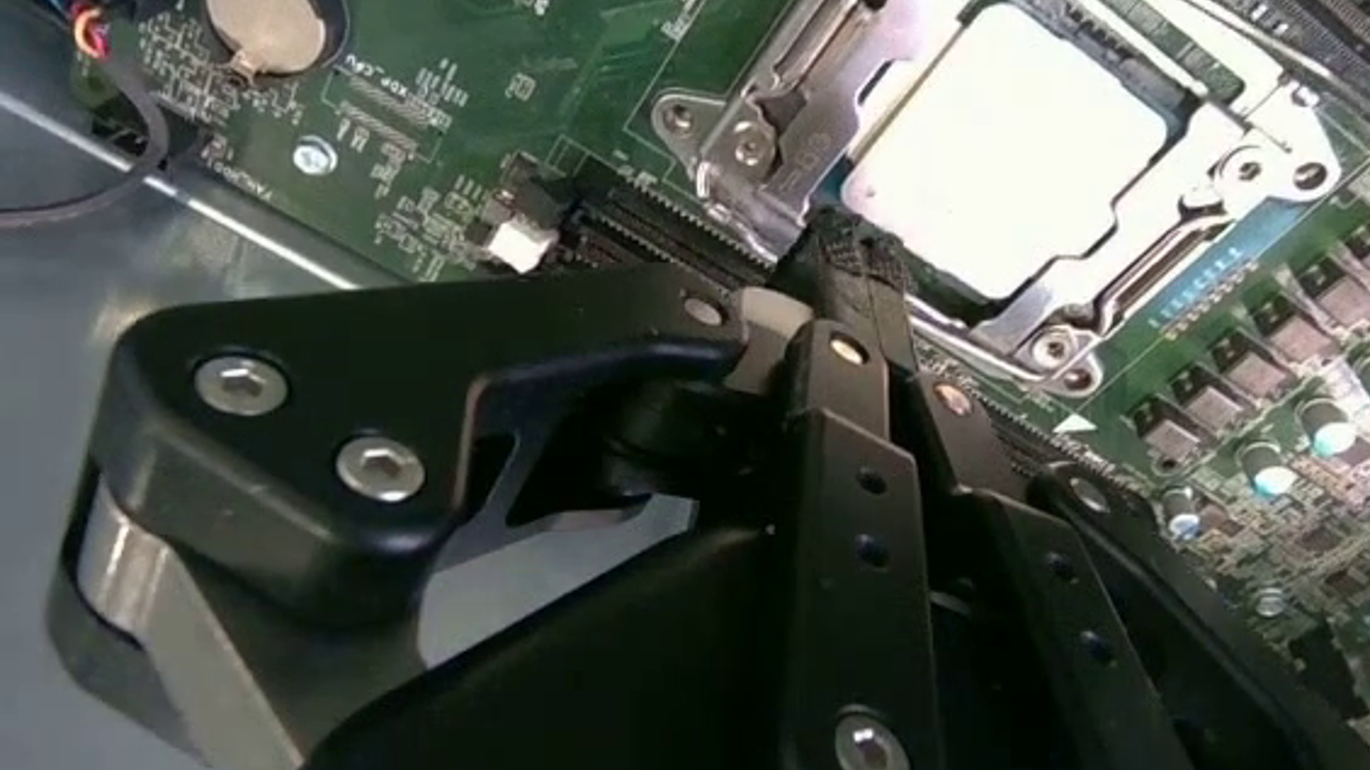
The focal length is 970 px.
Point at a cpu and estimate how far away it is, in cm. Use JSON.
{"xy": [1001, 149], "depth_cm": 15.8}
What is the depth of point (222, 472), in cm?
6.4
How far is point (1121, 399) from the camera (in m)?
0.20
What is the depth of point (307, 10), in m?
0.16
